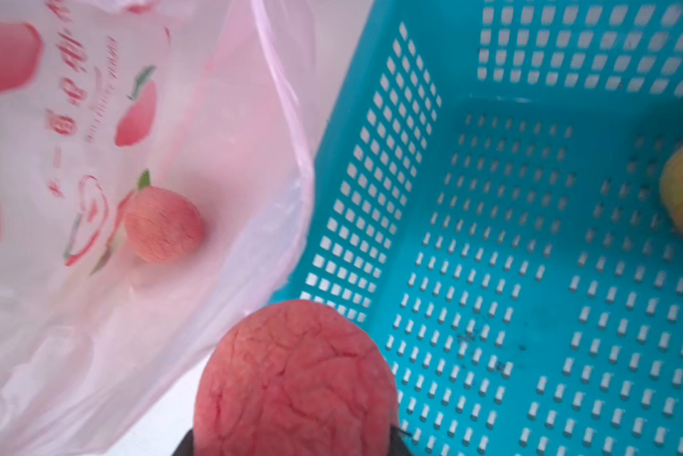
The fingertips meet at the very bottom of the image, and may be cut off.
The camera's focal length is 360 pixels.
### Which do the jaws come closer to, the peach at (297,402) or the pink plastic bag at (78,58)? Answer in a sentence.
The closer one is the peach.

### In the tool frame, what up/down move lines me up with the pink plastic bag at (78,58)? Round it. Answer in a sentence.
Move the gripper 3 inches up.

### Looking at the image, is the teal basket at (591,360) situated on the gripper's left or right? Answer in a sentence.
Pretty sure it's right.

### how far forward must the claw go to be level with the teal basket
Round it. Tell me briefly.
The teal basket: 4 inches.

